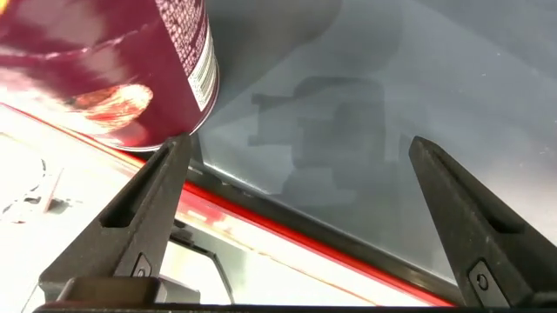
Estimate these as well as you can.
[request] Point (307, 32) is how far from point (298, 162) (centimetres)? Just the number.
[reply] 7.0
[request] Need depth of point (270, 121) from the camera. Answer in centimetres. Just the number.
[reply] 14.0
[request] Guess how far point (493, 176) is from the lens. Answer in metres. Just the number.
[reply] 0.157
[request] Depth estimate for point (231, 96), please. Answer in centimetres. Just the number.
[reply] 14.0
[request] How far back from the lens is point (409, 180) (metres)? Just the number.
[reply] 0.146
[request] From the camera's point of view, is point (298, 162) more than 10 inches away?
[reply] No
